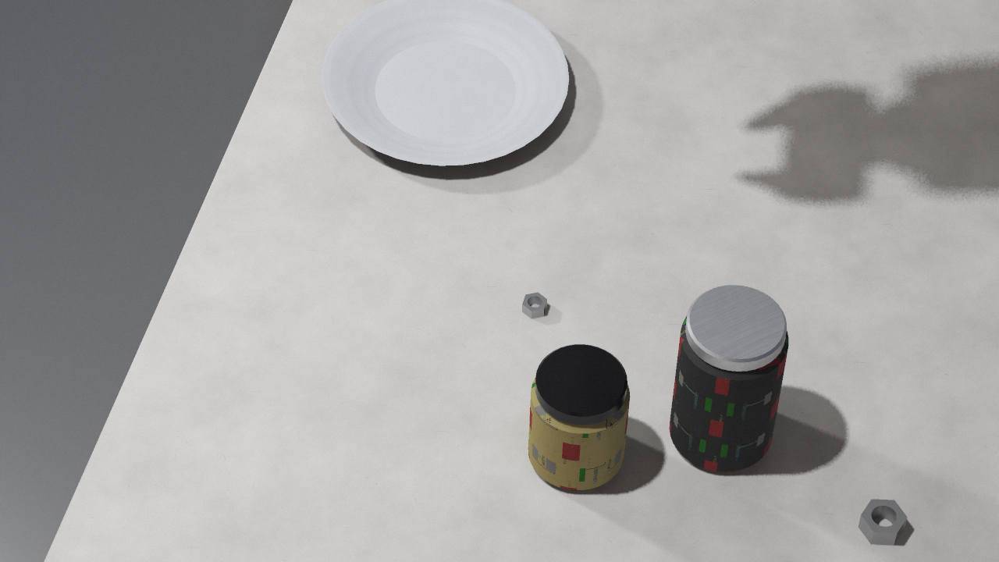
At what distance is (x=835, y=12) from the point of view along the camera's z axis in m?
2.362

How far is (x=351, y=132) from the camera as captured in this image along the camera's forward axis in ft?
7.266

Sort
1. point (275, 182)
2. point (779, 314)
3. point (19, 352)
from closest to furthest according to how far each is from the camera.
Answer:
point (779, 314) < point (275, 182) < point (19, 352)

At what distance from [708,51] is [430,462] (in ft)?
1.776

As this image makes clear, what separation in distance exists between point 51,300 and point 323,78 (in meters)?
0.759

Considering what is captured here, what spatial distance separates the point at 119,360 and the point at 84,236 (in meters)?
0.197

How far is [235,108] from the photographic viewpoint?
309.8 cm

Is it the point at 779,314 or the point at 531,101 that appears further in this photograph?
the point at 531,101

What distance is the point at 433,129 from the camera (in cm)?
224.7

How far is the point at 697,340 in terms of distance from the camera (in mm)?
1911

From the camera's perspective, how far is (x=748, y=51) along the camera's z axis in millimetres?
2325

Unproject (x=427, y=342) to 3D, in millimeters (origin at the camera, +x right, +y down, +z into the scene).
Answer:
(-61, 52, 2092)

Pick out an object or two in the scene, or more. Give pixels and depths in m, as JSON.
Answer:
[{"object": "jar", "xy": [578, 417], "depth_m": 1.920}]

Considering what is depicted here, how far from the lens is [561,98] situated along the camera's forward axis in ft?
7.373

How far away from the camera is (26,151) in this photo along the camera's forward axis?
3.044m

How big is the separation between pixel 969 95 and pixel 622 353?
1.492 ft

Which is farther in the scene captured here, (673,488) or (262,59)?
(262,59)

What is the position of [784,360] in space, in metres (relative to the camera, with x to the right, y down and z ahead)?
(0.223, 0.062, 1.933)
